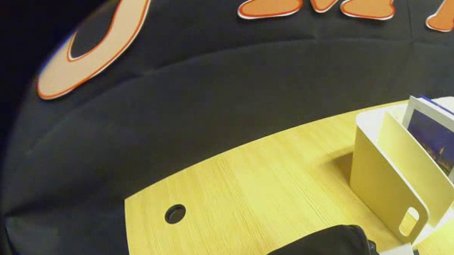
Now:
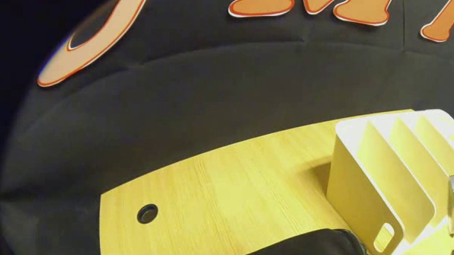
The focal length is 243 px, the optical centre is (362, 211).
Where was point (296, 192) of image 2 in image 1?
[320, 183]
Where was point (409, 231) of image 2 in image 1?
[433, 215]
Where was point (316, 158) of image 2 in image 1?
[336, 150]
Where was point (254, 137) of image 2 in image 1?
[274, 133]
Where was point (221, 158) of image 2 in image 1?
[243, 155]
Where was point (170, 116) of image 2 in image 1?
[189, 117]
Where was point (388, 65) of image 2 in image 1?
[398, 56]
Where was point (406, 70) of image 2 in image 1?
[416, 60]
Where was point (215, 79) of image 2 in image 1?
[232, 80]
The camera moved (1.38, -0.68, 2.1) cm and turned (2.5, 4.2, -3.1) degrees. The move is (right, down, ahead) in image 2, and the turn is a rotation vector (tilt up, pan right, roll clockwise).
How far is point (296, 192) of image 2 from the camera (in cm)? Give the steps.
Match in image 1: (320, 183)
Lens distortion: small
Without the rotation = (320, 183) rotated by (-2.5, -4.2, 3.1) degrees = (303, 191)
Parallax in x = 303 - 296 = 7 px, too small to triangulate
Depth by eye: about 52.3 cm
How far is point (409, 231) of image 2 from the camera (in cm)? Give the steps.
Match in image 1: (433, 215)
Lens distortion: small
Without the rotation = (433, 215) rotated by (-2.5, -4.2, 3.1) degrees = (414, 229)
Parallax in x = 414 - 409 = 5 px, too small to triangulate
Depth by eye: about 49.3 cm
